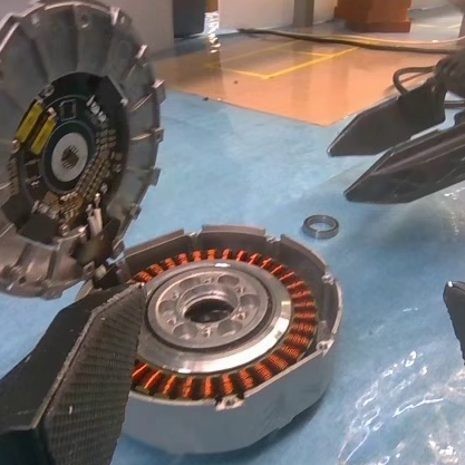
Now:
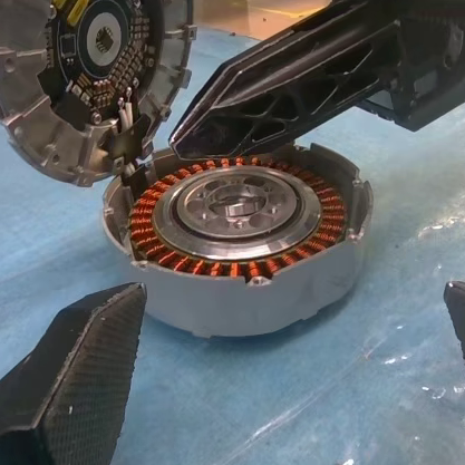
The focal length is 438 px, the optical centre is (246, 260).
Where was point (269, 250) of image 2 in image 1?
[241, 359]
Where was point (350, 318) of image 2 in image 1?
[326, 419]
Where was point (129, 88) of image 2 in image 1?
[98, 194]
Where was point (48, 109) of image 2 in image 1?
[13, 235]
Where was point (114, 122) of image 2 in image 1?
[82, 229]
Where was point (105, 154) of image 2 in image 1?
[74, 262]
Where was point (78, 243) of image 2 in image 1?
hidden
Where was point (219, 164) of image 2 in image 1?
[191, 258]
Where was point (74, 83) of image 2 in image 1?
[39, 202]
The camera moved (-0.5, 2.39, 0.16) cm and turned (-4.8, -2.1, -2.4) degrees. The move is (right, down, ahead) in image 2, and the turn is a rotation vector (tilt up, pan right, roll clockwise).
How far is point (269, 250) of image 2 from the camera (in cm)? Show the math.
Same point in image 1: (241, 359)
Lens distortion: small
Corrected for the turn = (241, 359) rotated by (4.8, 2.1, 2.4) degrees = (254, 321)
Parallax in y = 321 − 250 = 71 px
Pixels from centre = 321 − 260 = 61 px
Depth = (focal length × move down − pixels from centre × move ahead) ÷ parallax = (438 × 2.39 − 61 × 0.16) ÷ 71 = (1046.82 − 9.76) ÷ 71 = 1037.06 ÷ 71 = 14.6 cm
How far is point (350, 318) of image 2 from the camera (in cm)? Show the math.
Same point in image 1: (326, 419)
Lens distortion: small
Corrected for the turn = (326, 419) rotated by (4.8, 2.1, 2.4) degrees = (334, 383)
Parallax in y = 383 − 318 = 65 px
Pixels from centre = 383 − 260 = 123 px
Depth = (focal length × move down − pixels from centre × move ahead) ÷ parallax = (438 × 2.39 − 123 × 0.16) ÷ 65 = (1046.82 − 19.68) ÷ 65 = 1027.14 ÷ 65 = 15.8 cm
